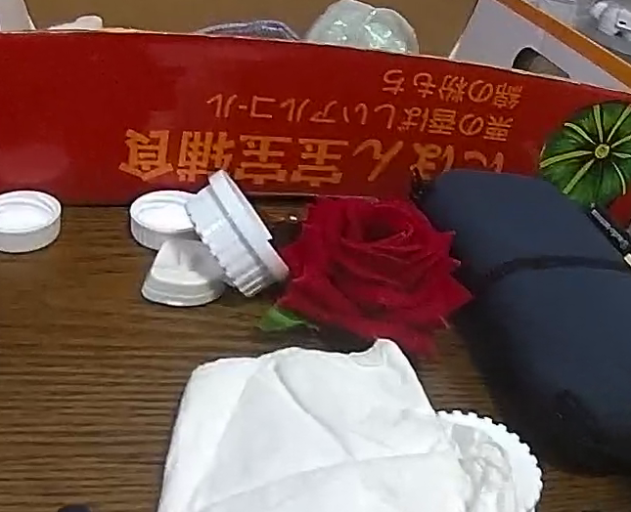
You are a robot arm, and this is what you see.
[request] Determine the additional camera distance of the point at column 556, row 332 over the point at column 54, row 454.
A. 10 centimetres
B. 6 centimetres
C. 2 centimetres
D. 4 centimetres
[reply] D.
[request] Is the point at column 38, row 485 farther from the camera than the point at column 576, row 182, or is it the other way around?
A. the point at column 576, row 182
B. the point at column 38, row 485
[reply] A.
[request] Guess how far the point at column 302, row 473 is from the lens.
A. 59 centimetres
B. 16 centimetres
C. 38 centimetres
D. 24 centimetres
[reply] B.
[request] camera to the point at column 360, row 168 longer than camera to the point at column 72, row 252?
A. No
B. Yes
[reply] B.
